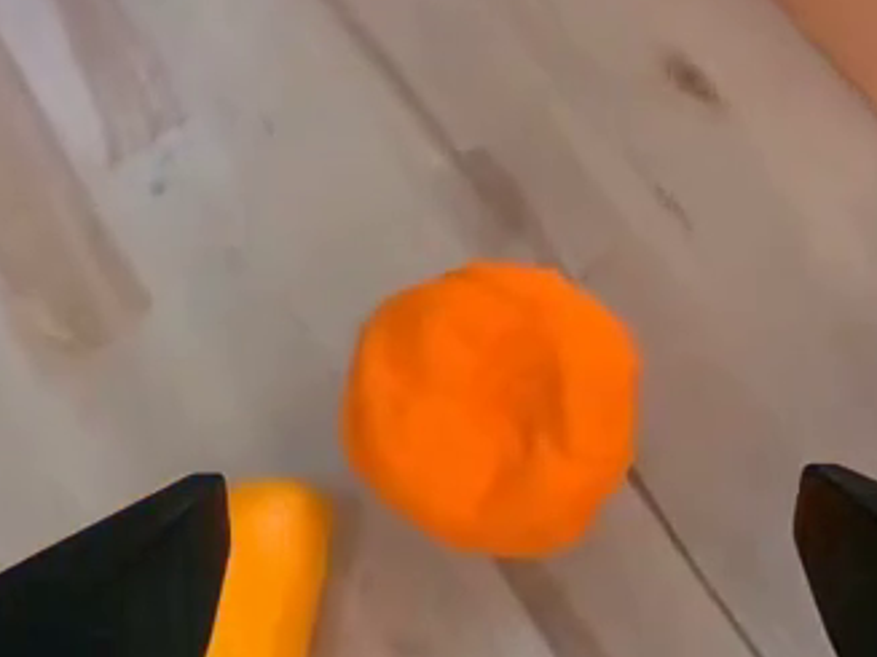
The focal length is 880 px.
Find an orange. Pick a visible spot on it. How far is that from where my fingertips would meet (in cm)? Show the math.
Where the fingertips would meet: at (535, 517), depth ≈ 10.9 cm
Orange: at (494, 374), depth ≈ 19.6 cm
Ahead = object depth − fingertip depth = 19.6 − 10.9 = 8.7 cm
Right of the fingertips ≈ -0.1 cm
Down from the fingertips ≈ -1.7 cm
Distance = √(ahead² + right² + down²) = √(8.7² + (-0.1)² + (-1.7)²) = 8.9 cm
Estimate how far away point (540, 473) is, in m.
0.192
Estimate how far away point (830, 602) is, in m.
0.101
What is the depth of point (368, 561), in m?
0.247
